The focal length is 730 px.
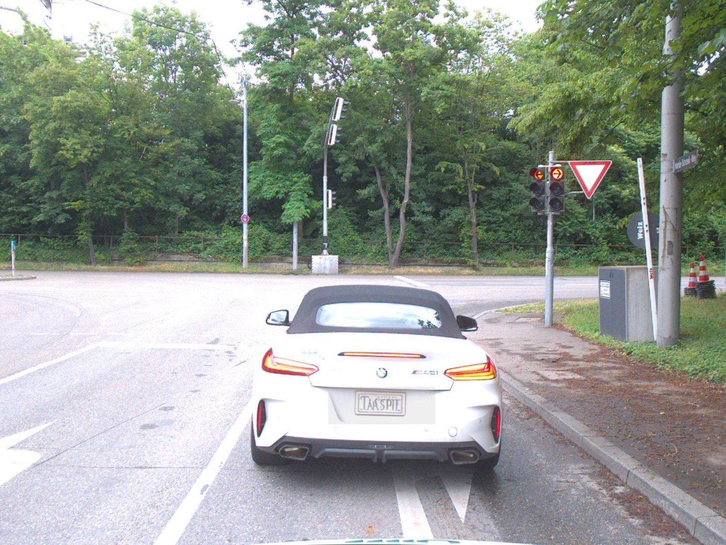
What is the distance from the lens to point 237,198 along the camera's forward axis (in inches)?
1670

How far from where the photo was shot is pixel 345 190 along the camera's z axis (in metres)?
43.9

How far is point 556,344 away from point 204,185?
1330 inches

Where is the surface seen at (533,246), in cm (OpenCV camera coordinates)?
(978, -144, 4201)

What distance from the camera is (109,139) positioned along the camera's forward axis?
1584 inches

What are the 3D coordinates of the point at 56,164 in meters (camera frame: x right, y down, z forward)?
(-15.83, -5.32, 37.81)

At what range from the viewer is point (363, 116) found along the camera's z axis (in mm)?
43011

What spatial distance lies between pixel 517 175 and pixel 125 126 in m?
21.8

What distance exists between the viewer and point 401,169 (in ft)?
134

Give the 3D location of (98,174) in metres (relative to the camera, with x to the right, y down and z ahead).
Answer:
(-14.00, -4.95, 38.79)

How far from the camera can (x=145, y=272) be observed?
127 ft

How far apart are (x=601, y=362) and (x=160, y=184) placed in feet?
110

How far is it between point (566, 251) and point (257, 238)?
17.6 metres

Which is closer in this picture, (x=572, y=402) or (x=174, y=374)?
(x=572, y=402)

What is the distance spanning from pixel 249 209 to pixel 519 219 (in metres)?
15.5

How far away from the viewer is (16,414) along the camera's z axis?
23.5 feet

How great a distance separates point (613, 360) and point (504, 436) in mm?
6399

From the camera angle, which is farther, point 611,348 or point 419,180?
point 419,180

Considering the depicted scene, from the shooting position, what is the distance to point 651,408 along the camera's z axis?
291 inches

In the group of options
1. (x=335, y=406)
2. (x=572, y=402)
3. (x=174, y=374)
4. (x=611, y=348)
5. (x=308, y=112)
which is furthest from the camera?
(x=308, y=112)

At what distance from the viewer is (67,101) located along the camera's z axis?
35.4m

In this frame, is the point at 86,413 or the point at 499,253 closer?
the point at 86,413

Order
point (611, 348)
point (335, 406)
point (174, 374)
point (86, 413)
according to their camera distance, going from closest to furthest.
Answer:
1. point (335, 406)
2. point (86, 413)
3. point (174, 374)
4. point (611, 348)
